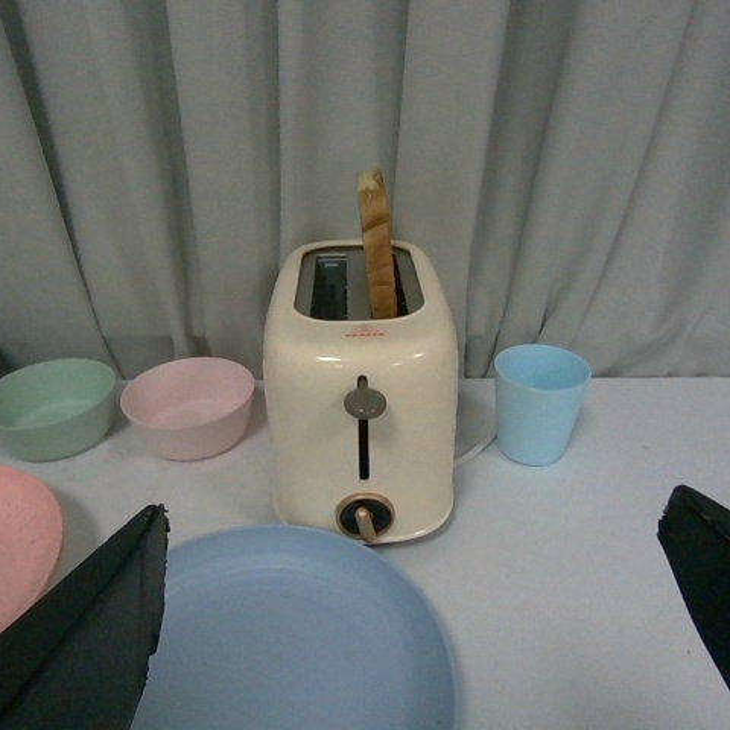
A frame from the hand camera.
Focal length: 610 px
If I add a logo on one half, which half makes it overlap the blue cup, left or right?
right

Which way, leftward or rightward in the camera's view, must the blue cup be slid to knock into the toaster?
leftward

